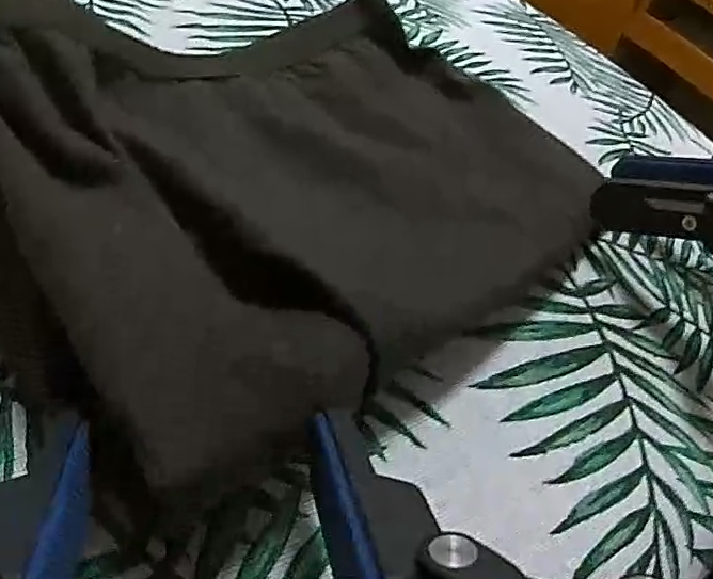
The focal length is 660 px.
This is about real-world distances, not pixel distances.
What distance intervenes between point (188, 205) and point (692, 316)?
19.3 cm

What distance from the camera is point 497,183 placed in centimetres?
21.6

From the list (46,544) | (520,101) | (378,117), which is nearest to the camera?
(46,544)

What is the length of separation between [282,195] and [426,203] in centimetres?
4.9

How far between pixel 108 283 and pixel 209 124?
0.065 metres

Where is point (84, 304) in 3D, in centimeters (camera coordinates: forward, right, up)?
(11.9, -5.2, -0.3)

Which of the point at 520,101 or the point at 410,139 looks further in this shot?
the point at 520,101

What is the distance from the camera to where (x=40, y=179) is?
0.426 feet

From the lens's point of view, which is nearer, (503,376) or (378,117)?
(503,376)

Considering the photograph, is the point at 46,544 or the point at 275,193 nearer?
the point at 46,544

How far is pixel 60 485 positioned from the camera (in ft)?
0.289

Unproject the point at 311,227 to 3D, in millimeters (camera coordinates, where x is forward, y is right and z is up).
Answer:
(158, -11, 15)

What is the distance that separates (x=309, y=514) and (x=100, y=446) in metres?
0.046

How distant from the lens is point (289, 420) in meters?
0.125

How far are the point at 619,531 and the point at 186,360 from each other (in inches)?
4.63

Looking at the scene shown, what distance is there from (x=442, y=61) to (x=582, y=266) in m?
0.096

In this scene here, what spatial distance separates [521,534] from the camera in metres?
0.146

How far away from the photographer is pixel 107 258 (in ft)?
0.411

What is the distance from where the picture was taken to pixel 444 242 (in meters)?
0.183

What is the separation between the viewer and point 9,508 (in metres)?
0.080

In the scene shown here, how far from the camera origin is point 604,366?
19.6cm

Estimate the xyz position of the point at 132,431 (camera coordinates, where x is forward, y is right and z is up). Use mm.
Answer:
(112, -39, -26)

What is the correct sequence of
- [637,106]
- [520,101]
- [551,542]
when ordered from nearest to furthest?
[551,542]
[520,101]
[637,106]
